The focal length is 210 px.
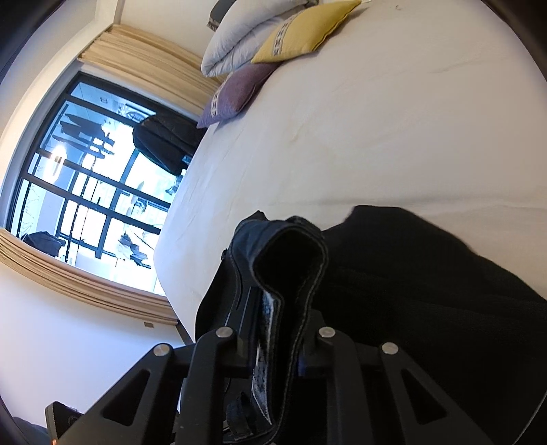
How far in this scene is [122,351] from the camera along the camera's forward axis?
103.1 cm

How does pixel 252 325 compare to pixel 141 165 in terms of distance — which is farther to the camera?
pixel 141 165

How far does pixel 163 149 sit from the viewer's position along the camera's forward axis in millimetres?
1561

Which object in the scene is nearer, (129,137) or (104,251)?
(129,137)

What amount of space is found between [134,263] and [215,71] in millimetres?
2925

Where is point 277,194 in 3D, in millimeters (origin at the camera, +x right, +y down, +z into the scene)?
(5, -67, 346)

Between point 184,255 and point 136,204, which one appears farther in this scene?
point 136,204

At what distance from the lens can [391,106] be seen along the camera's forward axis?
0.714 ft

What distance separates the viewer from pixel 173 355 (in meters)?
0.065

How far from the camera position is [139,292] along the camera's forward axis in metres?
1.537

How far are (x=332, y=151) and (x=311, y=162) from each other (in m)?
0.040

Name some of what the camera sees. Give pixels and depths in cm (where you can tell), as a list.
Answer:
- bed [376,136]: 22.6 cm
- large window [85,178]

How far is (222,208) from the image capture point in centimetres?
50.8

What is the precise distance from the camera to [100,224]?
2.285 meters

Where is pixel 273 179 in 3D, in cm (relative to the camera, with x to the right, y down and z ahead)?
(-0.1, -10.1, 37.2)

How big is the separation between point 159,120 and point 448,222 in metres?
1.986

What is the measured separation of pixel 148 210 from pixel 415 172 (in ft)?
8.078

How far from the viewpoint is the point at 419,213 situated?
16.0cm
